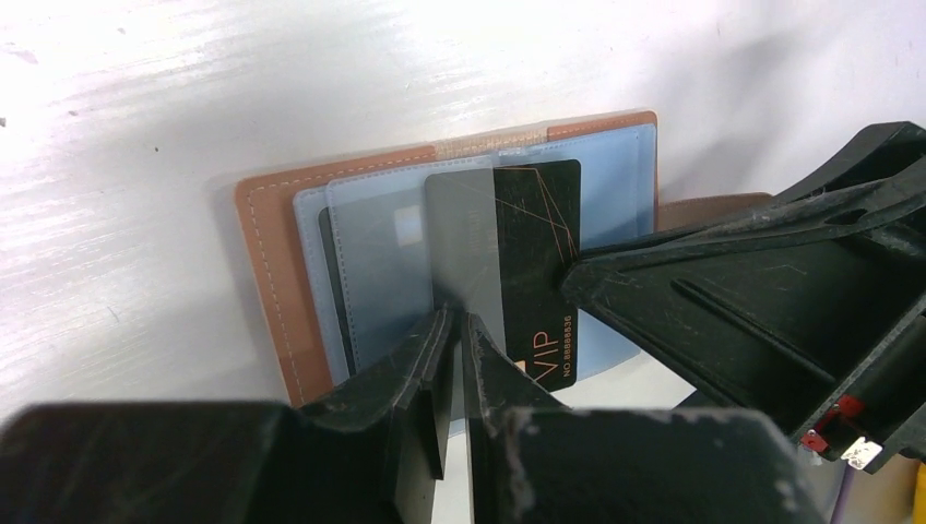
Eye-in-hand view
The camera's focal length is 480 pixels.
Seen from the wrist camera, the black VIP card near (x=502, y=217) is offset from the fingertips by 0.015 metres right.
The forward offset of the black VIP card near (x=502, y=217) from the gripper's fingertips along the gripper's pointing direction is 0.025 metres.
